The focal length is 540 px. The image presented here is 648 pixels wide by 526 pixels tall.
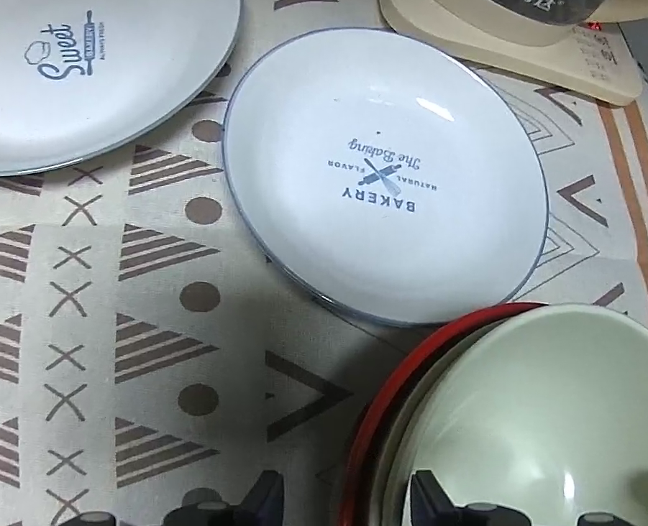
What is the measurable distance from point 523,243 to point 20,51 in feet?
0.995

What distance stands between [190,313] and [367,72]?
16.6cm

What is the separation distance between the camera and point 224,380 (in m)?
0.234

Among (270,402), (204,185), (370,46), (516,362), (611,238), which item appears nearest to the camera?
(516,362)

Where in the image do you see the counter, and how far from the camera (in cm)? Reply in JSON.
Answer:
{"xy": [105, 337], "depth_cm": 22.6}

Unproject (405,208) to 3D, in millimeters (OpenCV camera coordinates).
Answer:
(43, -29, 285)

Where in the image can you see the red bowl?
(357, 452)

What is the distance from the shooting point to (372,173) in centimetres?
28.7

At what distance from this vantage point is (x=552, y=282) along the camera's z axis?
0.297m

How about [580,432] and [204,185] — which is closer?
[580,432]

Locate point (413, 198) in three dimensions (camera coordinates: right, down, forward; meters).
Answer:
(0.047, -0.035, 0.288)

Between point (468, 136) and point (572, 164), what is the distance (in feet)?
0.300

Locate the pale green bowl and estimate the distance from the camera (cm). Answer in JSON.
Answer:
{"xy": [558, 416], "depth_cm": 19.5}

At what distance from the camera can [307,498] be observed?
227 millimetres

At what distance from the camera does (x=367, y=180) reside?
0.284 m

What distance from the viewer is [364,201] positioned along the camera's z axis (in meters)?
0.279

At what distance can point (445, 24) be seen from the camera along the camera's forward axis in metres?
0.317

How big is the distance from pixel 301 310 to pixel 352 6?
0.208 m

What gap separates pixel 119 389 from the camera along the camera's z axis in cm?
22.1

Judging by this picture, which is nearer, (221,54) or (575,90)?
(221,54)
